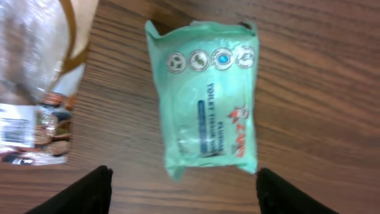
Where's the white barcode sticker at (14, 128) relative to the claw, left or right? left
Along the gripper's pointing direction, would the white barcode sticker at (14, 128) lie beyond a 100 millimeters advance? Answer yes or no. no
